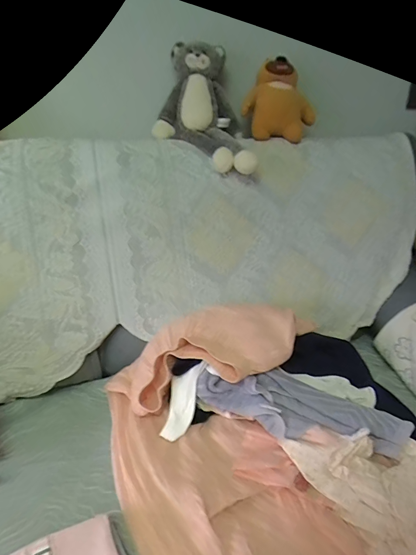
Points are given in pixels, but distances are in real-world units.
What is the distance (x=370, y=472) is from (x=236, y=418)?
25.2cm

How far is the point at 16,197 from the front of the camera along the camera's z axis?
2.375ft

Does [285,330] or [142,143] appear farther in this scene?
[142,143]

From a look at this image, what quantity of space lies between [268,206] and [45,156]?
1.708ft

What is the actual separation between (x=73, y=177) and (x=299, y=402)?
2.162 ft

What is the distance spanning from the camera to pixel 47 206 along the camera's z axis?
2.437 feet

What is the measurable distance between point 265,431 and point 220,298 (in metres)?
0.305

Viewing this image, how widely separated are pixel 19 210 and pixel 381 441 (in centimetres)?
83.7

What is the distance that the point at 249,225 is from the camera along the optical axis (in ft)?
2.737

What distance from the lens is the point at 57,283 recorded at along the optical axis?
0.753 metres

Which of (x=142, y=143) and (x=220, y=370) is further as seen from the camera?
(x=142, y=143)

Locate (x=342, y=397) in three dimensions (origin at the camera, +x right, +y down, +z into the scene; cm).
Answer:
(28.2, 25.1, 71.9)

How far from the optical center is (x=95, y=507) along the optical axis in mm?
564

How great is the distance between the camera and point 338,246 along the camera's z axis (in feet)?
2.936

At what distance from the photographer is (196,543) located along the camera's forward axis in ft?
1.627

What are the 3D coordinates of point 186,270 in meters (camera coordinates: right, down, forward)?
(-0.050, -0.017, 0.813)

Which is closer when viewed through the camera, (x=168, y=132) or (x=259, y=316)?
(x=259, y=316)

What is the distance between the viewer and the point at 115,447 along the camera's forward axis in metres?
0.641

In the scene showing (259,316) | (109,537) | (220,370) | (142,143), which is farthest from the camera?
(142,143)

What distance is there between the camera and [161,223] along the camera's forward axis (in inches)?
30.87

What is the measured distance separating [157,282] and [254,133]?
49.2 centimetres

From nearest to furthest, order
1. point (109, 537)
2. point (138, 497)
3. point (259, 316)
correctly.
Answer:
1. point (109, 537)
2. point (138, 497)
3. point (259, 316)

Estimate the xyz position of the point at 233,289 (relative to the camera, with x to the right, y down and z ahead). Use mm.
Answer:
(62, 29, 832)
